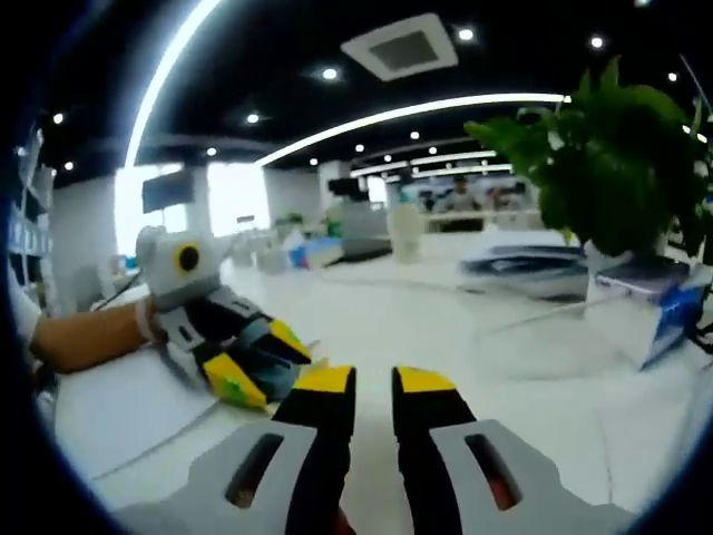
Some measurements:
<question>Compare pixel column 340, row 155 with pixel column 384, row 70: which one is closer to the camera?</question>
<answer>Pixel column 384, row 70.</answer>
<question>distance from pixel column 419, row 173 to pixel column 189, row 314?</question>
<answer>5.46 m.</answer>
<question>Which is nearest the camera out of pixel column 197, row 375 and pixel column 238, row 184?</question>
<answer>Pixel column 197, row 375.</answer>
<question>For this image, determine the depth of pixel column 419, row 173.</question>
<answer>5.07 m.</answer>
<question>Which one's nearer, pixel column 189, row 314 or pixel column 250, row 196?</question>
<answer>Pixel column 189, row 314.</answer>
